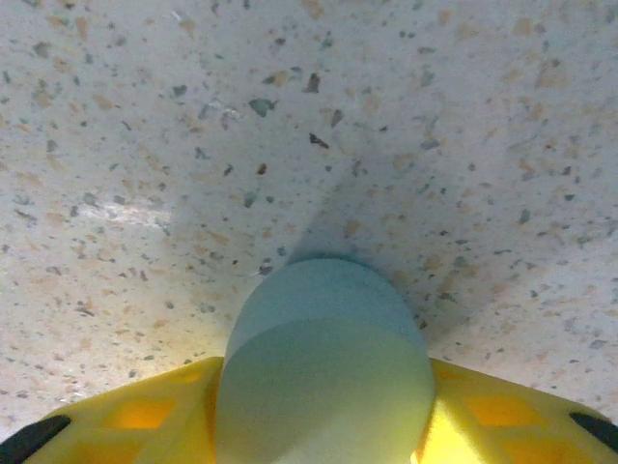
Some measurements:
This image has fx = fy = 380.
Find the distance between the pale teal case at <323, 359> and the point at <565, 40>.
6.8 centimetres
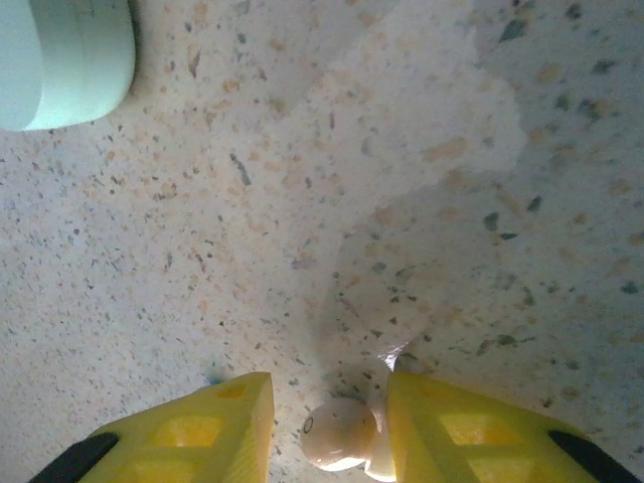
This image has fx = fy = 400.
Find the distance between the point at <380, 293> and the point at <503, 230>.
2.8 centimetres
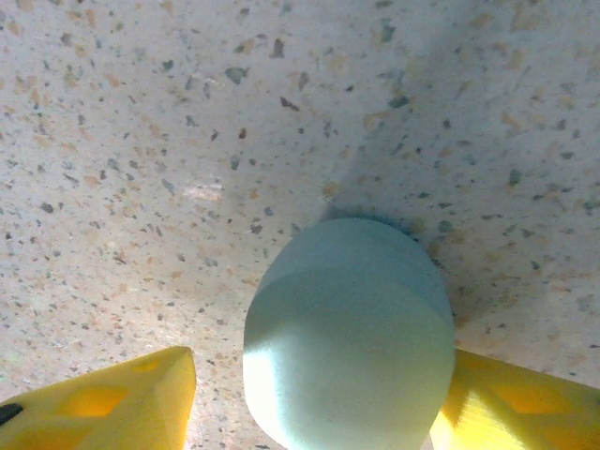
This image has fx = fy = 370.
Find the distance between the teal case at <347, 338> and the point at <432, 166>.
3.7 centimetres
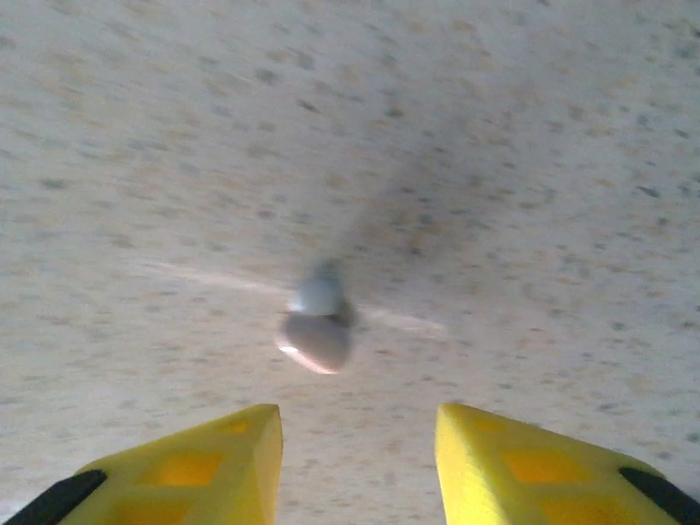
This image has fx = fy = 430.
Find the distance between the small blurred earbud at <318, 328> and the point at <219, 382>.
4.2 centimetres
